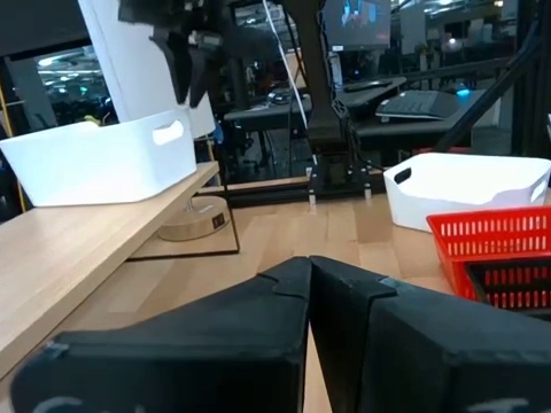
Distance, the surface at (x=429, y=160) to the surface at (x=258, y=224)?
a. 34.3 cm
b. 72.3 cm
a. 34.3 cm
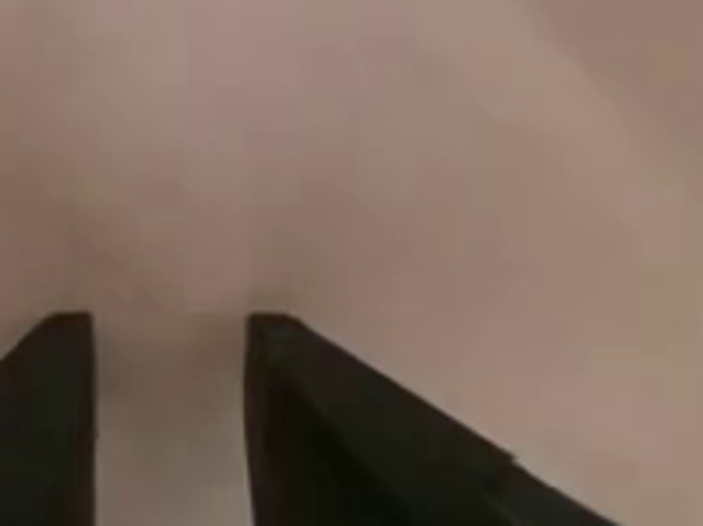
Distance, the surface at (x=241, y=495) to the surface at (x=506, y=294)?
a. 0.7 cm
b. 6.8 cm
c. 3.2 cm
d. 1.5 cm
c. 3.2 cm
